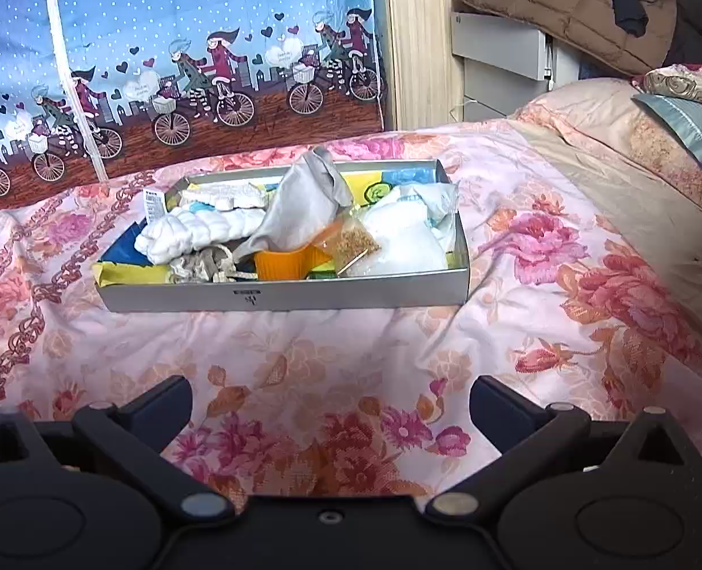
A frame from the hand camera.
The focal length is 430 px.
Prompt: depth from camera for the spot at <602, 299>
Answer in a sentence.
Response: It's roughly 0.323 m from the lens.

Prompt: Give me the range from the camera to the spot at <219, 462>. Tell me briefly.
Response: Approximately 0.233 m.

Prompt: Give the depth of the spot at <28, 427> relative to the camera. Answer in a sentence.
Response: It's 0.067 m away.

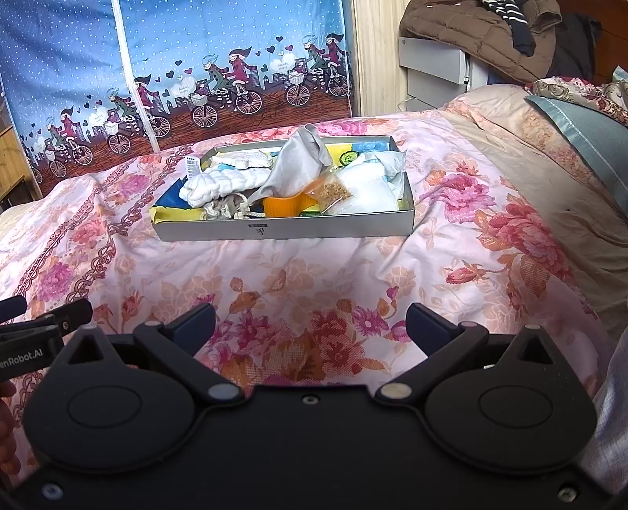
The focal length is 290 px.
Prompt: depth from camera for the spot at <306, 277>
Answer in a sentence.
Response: It's roughly 0.292 m from the lens.

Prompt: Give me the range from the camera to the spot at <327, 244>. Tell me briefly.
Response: Approximately 0.325 m.

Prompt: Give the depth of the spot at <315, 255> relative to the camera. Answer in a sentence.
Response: It's 0.315 m away.

